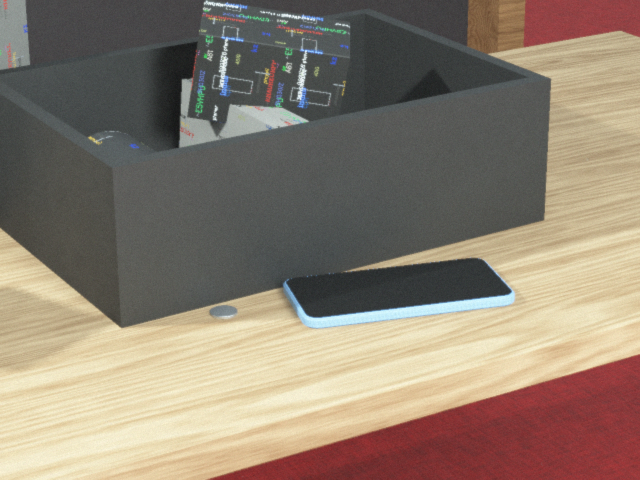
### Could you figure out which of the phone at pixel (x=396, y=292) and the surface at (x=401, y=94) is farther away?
The surface at (x=401, y=94).

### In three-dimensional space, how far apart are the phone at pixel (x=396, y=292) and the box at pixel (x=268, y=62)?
About 23cm.

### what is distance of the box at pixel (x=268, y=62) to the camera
About 133cm.

